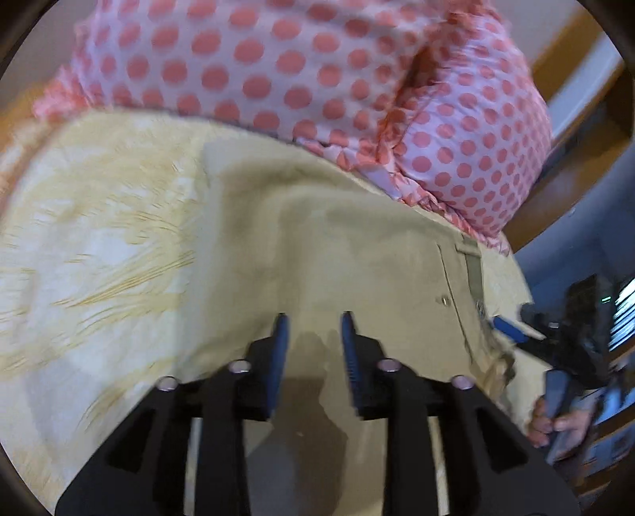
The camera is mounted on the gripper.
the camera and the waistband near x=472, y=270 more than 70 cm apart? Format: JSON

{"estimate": false}

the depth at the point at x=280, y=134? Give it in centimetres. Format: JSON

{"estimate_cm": 21.9}

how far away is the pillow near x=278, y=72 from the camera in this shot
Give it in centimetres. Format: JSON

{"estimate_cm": 17.2}

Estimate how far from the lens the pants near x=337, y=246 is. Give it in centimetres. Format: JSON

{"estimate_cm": 16.1}

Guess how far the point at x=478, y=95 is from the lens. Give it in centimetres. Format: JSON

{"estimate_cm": 23.9}

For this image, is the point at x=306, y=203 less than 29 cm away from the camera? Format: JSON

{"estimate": true}

